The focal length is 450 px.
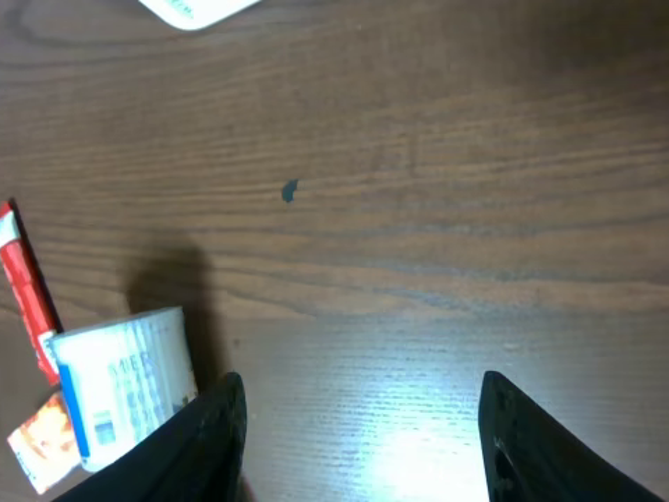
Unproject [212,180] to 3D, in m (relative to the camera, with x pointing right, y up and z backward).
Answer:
(-0.085, 0.049, -0.320)

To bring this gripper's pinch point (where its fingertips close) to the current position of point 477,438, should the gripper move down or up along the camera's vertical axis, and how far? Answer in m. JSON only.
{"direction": "down", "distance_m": 0.076}

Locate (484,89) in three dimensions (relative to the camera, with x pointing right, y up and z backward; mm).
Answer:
(85, 91, -250)

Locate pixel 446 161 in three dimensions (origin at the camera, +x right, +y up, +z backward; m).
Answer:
(0.066, 0.052, -0.260)

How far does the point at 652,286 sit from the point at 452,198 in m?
0.114

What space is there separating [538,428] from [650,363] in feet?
0.688

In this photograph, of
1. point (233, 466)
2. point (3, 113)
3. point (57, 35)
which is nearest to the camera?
point (233, 466)

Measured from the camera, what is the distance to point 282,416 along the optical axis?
1.015ft

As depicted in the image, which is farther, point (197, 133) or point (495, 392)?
point (197, 133)

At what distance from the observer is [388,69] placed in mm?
270

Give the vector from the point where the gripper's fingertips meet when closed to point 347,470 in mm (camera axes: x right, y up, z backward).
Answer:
(4, -108, -198)

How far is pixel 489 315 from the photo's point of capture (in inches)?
10.05

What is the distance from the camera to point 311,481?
11.96 inches

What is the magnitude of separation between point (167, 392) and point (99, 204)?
6.53 inches

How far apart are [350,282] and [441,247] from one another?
6.1 cm

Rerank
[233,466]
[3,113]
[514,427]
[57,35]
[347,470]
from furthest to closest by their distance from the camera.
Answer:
[3,113]
[57,35]
[347,470]
[233,466]
[514,427]

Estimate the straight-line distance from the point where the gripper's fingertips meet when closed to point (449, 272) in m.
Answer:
0.181

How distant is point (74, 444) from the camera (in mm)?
342

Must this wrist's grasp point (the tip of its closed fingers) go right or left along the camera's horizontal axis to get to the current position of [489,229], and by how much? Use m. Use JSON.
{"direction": "right", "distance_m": 0.084}

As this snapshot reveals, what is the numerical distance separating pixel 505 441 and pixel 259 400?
261 millimetres

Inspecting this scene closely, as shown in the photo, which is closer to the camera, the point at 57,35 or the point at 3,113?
the point at 57,35

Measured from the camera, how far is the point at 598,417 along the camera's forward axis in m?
0.237

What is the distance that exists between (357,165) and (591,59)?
0.459ft

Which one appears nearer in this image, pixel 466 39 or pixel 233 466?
pixel 233 466

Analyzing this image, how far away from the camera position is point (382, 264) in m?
0.278

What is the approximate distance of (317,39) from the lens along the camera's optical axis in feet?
0.939

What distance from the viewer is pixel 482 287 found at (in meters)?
0.256
